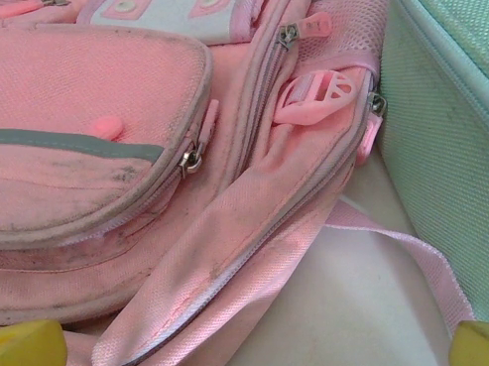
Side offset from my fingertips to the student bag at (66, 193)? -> left by 7.3 centimeters
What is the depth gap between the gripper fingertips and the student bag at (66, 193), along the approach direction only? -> approximately 6.6 centimeters
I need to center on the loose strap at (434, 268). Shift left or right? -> right
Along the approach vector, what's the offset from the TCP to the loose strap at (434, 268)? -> approximately 6.1 centimeters
